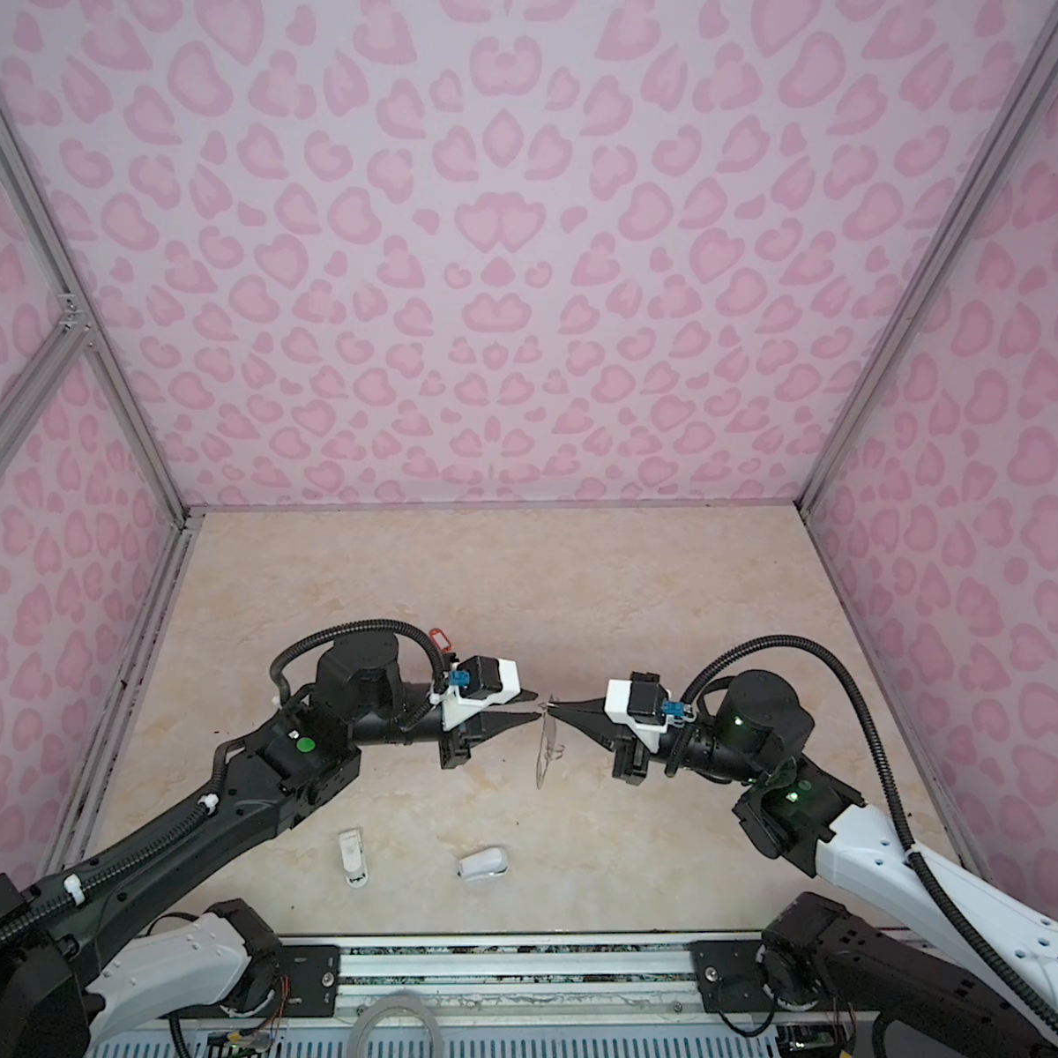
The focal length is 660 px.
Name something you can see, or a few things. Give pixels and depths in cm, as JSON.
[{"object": "aluminium base rail", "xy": [302, 994], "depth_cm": 73.7}]
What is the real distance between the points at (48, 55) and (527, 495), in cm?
89.6
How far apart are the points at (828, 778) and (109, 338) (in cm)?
107.7
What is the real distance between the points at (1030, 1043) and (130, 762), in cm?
99.5
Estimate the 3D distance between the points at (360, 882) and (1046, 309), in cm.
106.0
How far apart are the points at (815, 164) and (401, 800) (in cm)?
97.2
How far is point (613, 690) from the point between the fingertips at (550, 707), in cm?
11.2
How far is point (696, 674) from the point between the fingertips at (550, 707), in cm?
16.9
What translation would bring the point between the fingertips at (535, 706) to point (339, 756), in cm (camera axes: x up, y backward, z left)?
-1.9, 10.9, 18.1
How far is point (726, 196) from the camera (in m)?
0.857
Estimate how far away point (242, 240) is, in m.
0.895
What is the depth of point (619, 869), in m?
0.832
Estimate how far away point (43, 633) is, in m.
0.896
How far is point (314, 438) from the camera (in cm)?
114.3
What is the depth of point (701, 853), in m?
0.842
